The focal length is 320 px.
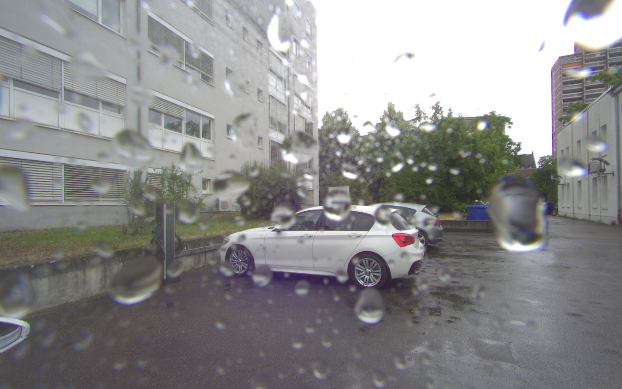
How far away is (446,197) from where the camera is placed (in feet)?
74.9

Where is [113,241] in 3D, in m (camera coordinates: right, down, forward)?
(-4.04, 0.80, 6.50)

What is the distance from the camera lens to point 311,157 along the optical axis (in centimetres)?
2964

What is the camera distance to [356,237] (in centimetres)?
563

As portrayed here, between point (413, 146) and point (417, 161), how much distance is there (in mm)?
2448

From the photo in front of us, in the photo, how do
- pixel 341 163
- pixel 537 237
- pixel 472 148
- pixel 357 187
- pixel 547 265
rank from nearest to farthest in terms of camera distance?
pixel 547 265 → pixel 537 237 → pixel 472 148 → pixel 357 187 → pixel 341 163

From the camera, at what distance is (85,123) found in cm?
1054

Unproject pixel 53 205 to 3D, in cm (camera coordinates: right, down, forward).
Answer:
(-768, 15, 949)

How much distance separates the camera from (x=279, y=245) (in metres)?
6.16

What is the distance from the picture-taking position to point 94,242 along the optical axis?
623 cm

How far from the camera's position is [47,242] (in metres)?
5.86

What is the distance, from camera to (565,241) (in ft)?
39.3

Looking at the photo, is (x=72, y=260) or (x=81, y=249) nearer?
(x=72, y=260)

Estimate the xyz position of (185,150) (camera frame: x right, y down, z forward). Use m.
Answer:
(-5.87, -2.22, 14.78)

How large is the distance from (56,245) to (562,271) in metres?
10.4

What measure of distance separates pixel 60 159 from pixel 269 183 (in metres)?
6.82

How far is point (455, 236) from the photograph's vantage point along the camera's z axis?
14.0 metres

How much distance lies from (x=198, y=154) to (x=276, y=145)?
8.57m

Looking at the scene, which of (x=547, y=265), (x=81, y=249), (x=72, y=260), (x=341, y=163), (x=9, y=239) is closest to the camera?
(x=72, y=260)

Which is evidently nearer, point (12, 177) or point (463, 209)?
point (12, 177)

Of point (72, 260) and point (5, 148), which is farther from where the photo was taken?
point (5, 148)

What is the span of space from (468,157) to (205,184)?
16.9 metres

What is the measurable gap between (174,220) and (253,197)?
698cm
